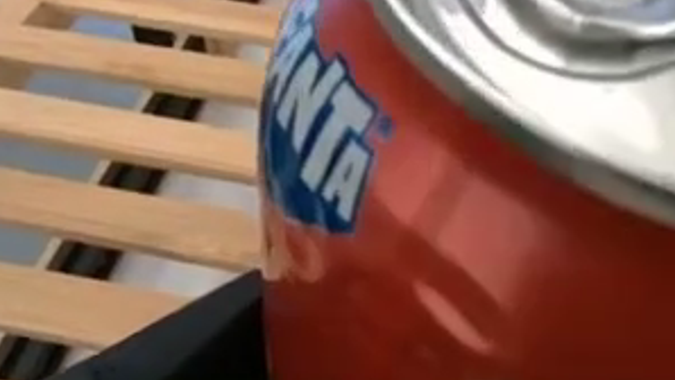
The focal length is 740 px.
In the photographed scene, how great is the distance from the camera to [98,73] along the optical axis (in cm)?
22.1

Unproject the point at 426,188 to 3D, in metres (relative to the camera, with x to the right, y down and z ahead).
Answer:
(0.007, 0.000, 0.060)

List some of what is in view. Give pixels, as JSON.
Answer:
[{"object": "red soda can", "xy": [655, 211]}]

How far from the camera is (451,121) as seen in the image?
5.8 cm

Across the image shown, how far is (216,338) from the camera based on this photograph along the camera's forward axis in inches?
3.41

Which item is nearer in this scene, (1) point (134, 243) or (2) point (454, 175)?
(2) point (454, 175)

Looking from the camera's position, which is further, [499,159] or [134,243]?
[134,243]

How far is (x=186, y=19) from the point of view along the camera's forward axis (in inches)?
9.29

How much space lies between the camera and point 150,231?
0.610 feet

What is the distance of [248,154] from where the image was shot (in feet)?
0.659

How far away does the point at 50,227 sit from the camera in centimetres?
18.7

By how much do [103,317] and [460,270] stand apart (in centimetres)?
12.9

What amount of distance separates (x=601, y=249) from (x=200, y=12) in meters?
0.205

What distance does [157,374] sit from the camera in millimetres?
76

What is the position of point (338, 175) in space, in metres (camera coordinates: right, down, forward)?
(0.000, -0.001, 0.066)

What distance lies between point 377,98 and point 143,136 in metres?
0.152
